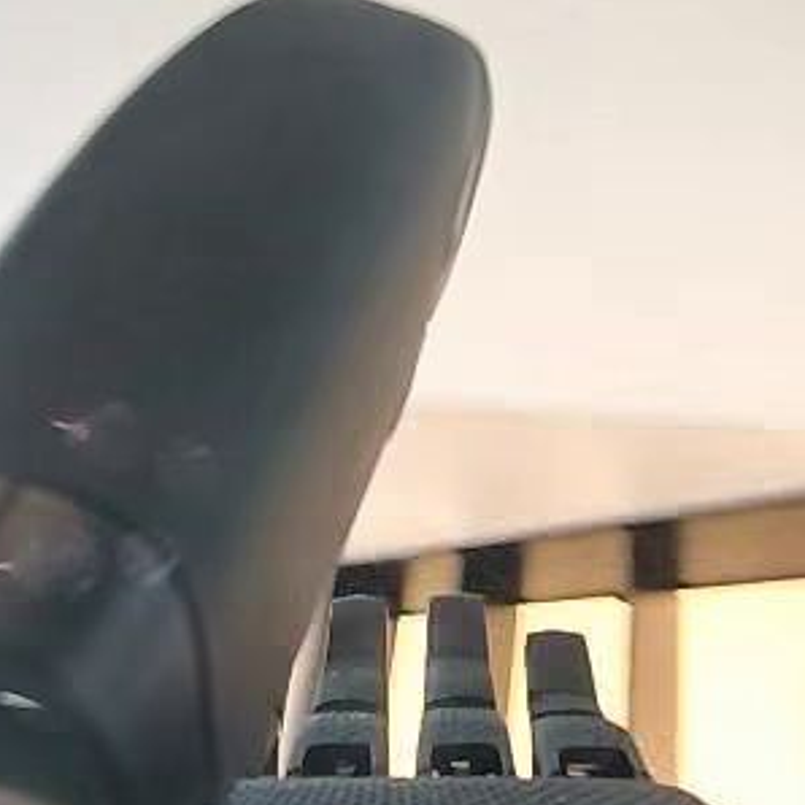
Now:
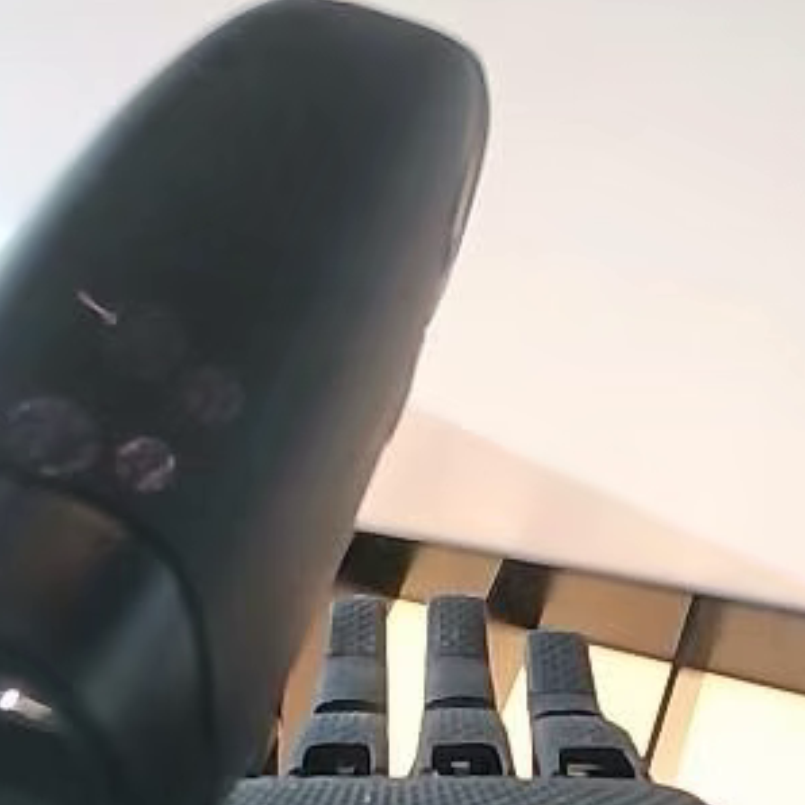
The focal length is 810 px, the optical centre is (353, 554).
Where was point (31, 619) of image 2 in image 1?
on the gripper
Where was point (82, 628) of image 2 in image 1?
on the gripper
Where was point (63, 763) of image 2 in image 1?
on the gripper
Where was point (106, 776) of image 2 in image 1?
on the gripper
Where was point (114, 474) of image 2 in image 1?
on the gripper
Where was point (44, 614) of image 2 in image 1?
on the gripper
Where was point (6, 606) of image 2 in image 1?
on the gripper
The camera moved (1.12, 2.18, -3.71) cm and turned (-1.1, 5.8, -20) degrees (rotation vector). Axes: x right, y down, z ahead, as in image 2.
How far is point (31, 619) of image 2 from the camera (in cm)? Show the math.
In image 1: it moves with the camera, so can't triangulate
Estimated depth ≈ 4.9 cm
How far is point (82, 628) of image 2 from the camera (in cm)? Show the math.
In image 1: it moves with the camera, so can't triangulate
Estimated depth ≈ 5.0 cm
